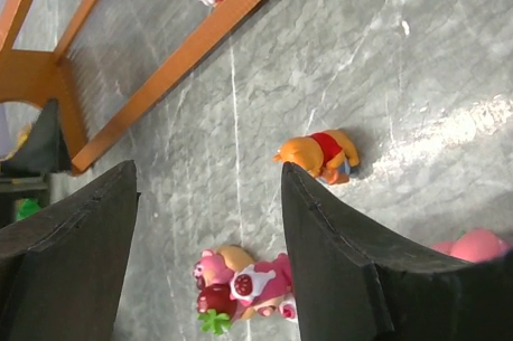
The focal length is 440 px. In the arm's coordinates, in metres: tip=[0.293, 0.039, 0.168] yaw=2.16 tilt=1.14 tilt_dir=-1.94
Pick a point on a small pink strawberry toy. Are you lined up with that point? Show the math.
Small pink strawberry toy: pixel (479, 246)
Going straight down, the gripper lands at: (436, 145)
Offset right in the image: about 0.040 m
Offset up in the image: about -0.040 m
Image right, in the arm's axes = (cos(yaw), sin(yaw)) = (cos(2.16), sin(2.16)) = (-0.556, 0.831)
Image up, in the arm's axes = (-sin(yaw), cos(yaw)) = (-0.831, -0.556)
Move = offset right * image right + offset up * image up = 0.040 * (-0.556, 0.831) + (-0.040) * (-0.831, -0.556) = (0.011, 0.055) m
Target = tip + move = (0.293, 0.039) + (0.011, 0.055) = (0.304, 0.094) m
Length of the move = sqrt(0.011^2 + 0.055^2) = 0.056 m
Lined up (within 0.02 m)? 0.056 >= 0.02, so no
